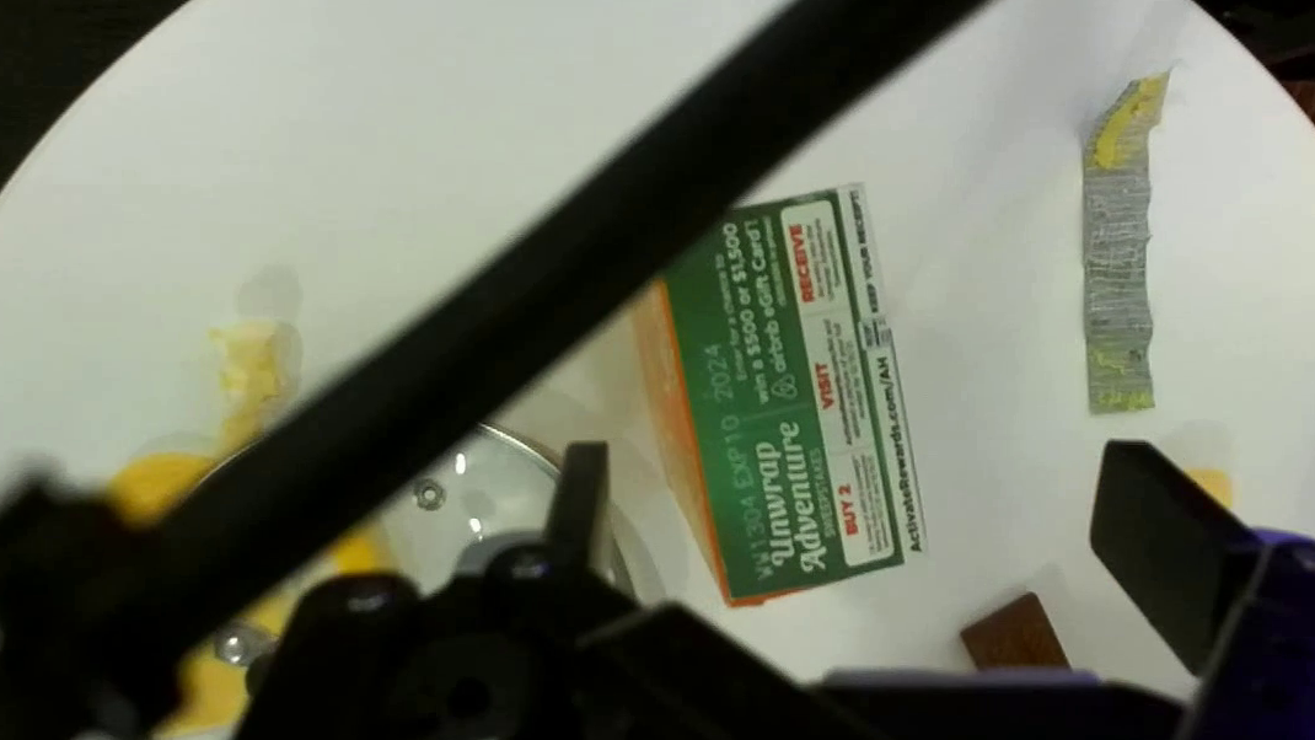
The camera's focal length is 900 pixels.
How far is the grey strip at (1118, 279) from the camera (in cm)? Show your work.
True size: about 12.1 cm
Edges: (1112, 413), (1127, 85)
Size in the image = sqrt((1127 - 1112)^2 + (413 - 85)^2) = 328 px
Distance = focal length * true size / size in the image = 900 * 12.1 / 328 = 33.2 cm
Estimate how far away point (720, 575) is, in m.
0.21
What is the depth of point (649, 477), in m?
0.33
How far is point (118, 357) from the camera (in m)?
0.30
